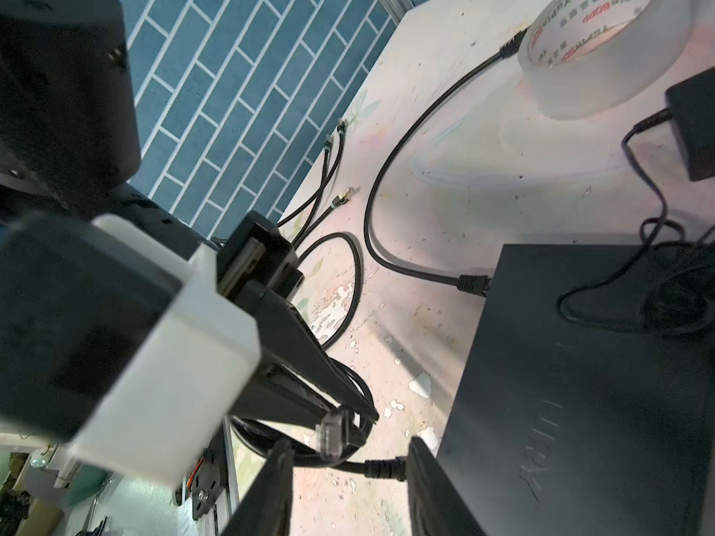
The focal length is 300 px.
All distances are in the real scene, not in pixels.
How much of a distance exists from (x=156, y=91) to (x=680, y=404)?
0.70 metres

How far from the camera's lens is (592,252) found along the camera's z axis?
17.6cm

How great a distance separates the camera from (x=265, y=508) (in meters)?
0.06

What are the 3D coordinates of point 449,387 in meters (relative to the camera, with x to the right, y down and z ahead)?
(0.067, 0.082, 0.223)

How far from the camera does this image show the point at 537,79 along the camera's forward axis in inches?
9.53

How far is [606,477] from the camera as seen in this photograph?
5.20 inches

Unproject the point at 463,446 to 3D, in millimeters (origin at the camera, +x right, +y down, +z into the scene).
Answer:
(61, 98, 176)

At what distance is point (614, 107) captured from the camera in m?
0.23

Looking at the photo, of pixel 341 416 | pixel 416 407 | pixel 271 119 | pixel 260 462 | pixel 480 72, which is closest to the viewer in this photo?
pixel 341 416

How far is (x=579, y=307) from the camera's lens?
16.7 cm

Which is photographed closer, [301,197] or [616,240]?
[616,240]

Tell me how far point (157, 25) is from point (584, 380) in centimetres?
68.9

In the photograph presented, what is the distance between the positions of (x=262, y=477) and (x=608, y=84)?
0.29m

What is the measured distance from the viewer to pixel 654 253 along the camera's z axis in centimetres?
15.6

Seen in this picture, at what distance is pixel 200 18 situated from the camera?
51.0cm

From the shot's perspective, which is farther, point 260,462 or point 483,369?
point 260,462

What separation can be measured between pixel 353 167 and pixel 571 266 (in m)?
0.36
